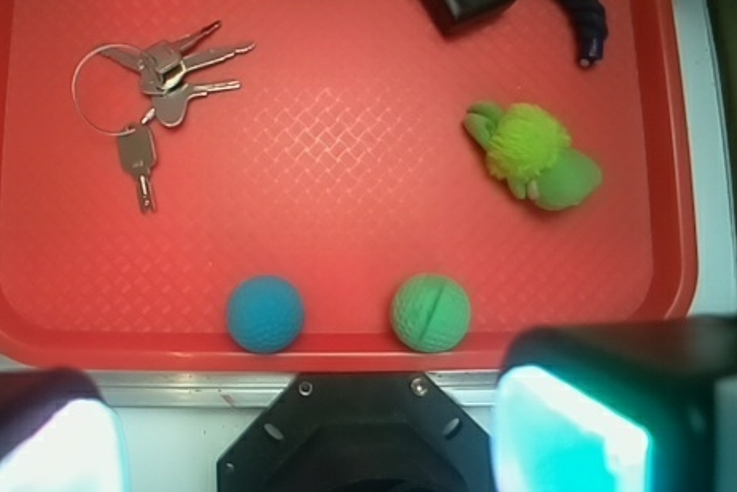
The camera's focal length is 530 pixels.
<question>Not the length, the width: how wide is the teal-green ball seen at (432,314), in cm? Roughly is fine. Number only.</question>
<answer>4</answer>
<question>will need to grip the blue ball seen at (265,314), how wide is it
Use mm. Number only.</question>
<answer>39</answer>
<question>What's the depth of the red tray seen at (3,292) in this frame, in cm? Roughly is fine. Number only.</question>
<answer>29</answer>
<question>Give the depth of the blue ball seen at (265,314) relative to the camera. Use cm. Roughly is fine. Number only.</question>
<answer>26</answer>
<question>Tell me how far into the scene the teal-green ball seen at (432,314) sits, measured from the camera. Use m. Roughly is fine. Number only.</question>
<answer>0.26</answer>
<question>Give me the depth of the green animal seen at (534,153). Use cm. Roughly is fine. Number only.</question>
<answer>27</answer>
